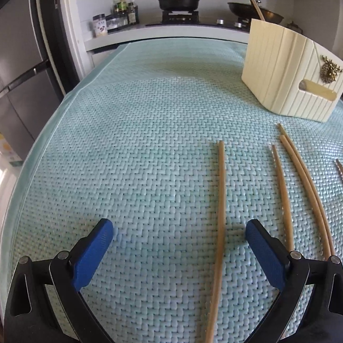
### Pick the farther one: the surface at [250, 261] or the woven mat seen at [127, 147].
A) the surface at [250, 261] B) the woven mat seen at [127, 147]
B

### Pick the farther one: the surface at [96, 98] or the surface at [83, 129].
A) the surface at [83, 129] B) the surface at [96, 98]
B

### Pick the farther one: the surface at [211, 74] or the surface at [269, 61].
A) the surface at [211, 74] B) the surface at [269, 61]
A

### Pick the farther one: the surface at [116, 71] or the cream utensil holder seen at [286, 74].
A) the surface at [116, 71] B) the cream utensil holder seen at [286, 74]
A

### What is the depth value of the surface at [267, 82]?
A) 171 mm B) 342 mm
A

